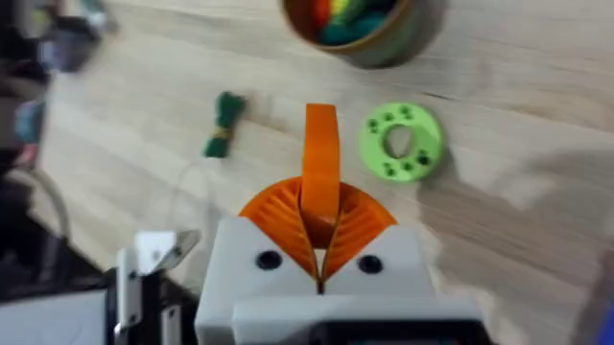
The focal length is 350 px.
To fit around the green disc, the fingers should spread 0.087 m.
